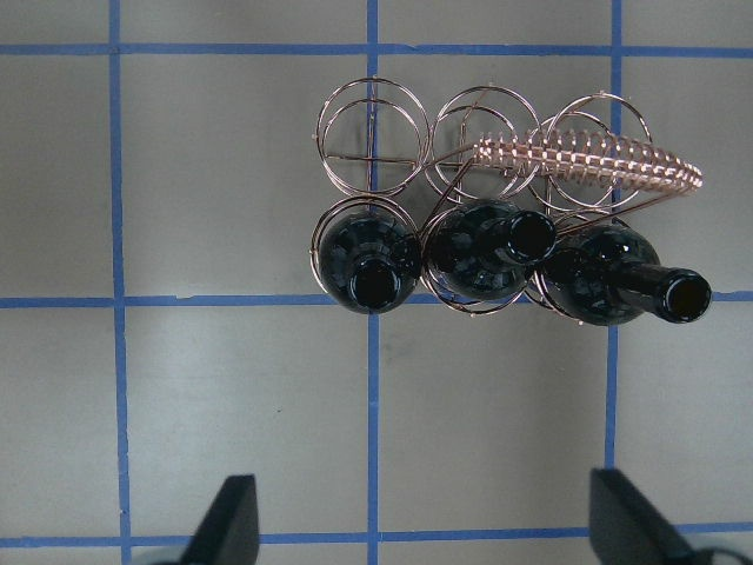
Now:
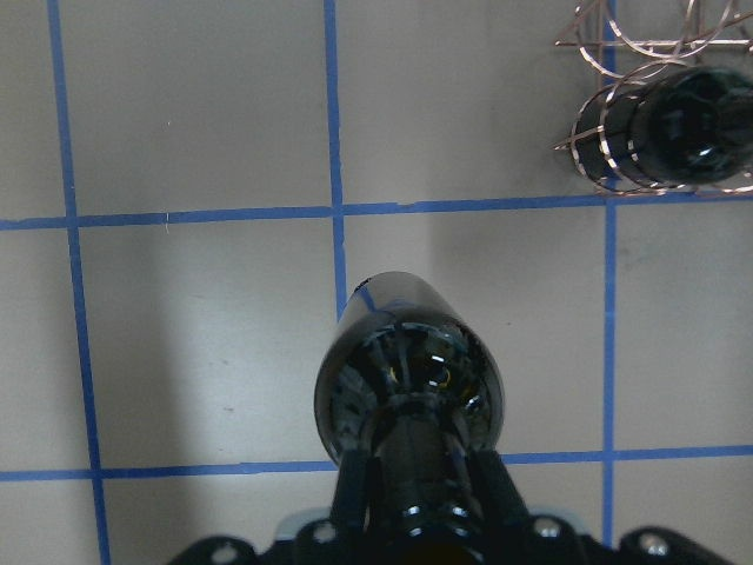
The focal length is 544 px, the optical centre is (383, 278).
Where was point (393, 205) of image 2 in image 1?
[172, 298]
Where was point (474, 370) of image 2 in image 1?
moved
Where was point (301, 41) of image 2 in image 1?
[88, 146]
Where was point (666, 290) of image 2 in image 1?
[425, 383]
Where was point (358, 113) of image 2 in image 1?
[140, 213]
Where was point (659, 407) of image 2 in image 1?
[420, 492]
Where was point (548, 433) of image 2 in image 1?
[317, 514]
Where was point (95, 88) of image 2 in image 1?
out of view
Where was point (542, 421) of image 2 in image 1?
[311, 503]
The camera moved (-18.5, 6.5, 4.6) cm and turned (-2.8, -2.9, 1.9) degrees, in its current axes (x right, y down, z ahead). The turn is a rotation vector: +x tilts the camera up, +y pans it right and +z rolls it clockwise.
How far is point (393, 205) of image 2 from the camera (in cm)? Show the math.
Same point in image 1: (172, 298)
Lens distortion: small
With the camera's turn undone = (172, 298) rotated by (2.8, 2.9, -1.9) degrees = (204, 278)
Shift in x = 204 - 393 = -189 px
Pixels from centre = 204 - 383 = -179 px
Depth = (focal length * move right - pixels from centre * move ahead) / shift = (544 * (-18.5) - (-179) * 4.6) / (-189) = (-10064 - (-823.4)) / (-189) = -9240.6 / (-189) = 48.9 cm
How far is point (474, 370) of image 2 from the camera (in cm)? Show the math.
Same point in image 1: it moved, so can't triangulate
Estimated depth ≈ 19.2 cm
